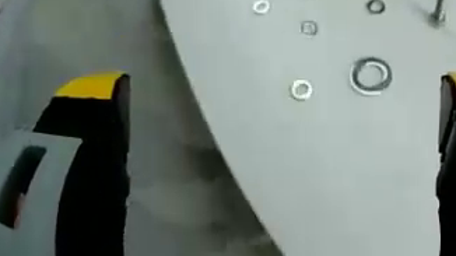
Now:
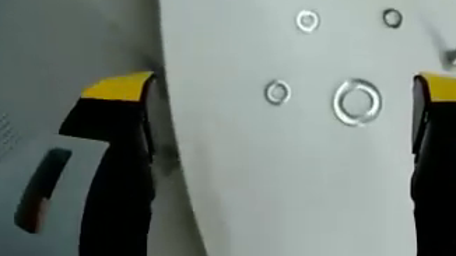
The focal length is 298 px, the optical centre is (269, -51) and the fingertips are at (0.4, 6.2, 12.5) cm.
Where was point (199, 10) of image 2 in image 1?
[211, 47]
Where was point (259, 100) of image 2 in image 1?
[286, 100]
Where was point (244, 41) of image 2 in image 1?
[257, 59]
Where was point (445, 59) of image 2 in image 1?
[430, 19]
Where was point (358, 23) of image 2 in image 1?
[349, 18]
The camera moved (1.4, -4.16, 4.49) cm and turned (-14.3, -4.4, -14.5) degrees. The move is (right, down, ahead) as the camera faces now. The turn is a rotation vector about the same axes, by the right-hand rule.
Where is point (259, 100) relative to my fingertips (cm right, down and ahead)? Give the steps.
In image 1: (286, 100)
Lens distortion: large, but it mostly cancels out here
Without the rotation = (286, 100) rotated by (14.3, 4.4, 14.5) degrees = (280, 19)
Disparity in y = 19 - 100 = -81 px
Pixels from centre = 19 - (-51) = 70 px
Depth = (focal length * move down - pixels from centre * move ahead) / disparity = (298 * (-4.16) - 70 * 4.49) / (-81) = (-1239.68 - 314.3) / (-81) = -1553.98 / (-81) = 19.2 cm
Right of the camera: about -0.7 cm
Down from the camera: about 10.8 cm
Offset = (right, down, depth) - fingertips = (-0.7, 10.8, 19.2) - (0.4, 6.2, 12.5) = (-1.1, 4.6, 6.7) cm
Would the fingertips close on that exact spot? no
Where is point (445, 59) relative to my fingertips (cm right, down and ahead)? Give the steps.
In image 1: (430, 19)
Lens distortion: large, but it mostly cancels out here
Without the rotation = (430, 19) rotated by (14.3, 4.4, 14.5) degrees = (439, -14)
Disparity in y = -14 - 59 = -73 px
Pixels from centre = -14 - (-51) = 37 px
Depth = (focal length * move down - pixels from centre * move ahead) / disparity = (298 * (-4.16) - 37 * 4.49) / (-73) = (-1239.68 - 166.13) / (-73) = -1405.81 / (-73) = 19.3 cm
Right of the camera: about 13.8 cm
Down from the camera: about 8.6 cm
Offset = (right, down, depth) - fingertips = (13.8, 8.6, 19.3) - (0.4, 6.2, 12.5) = (13.4, 2.4, 6.8) cm
Would the fingertips close on that exact spot? no
